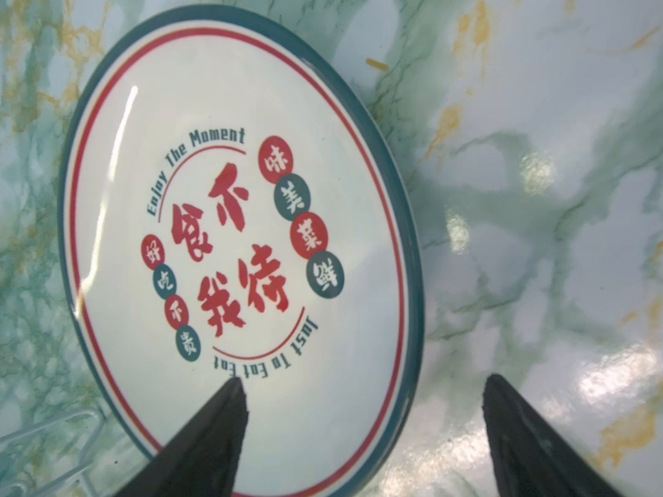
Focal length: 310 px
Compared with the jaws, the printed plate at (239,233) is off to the left.
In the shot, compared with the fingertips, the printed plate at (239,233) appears higher.
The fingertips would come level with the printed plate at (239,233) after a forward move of 62 millimeters.
